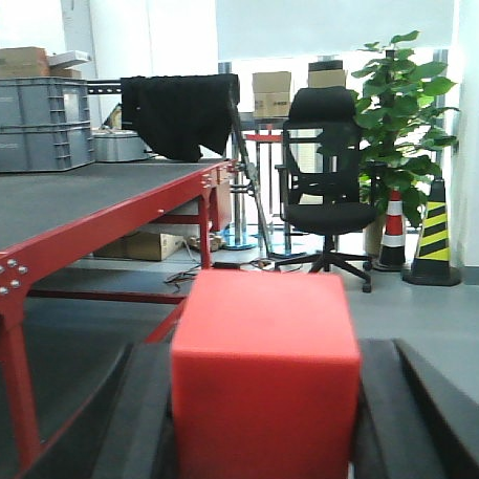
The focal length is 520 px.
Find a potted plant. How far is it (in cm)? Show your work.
Pixel: (405, 94)
Opposite edges: (401, 34), (410, 224)
Size in pixels = sqrt((410 - 401)^2 + (224 - 34)^2) = 190 px
Physical size: about 122.4 cm
Distance from the camera = focal length * physical size / size in pixels = 520 * 122.4 / 190 = 335.0 cm
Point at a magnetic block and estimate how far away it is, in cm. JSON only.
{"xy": [265, 383], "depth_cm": 8.7}
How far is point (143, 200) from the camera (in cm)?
184.3
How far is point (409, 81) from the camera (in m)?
3.335
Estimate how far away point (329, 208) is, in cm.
307.3
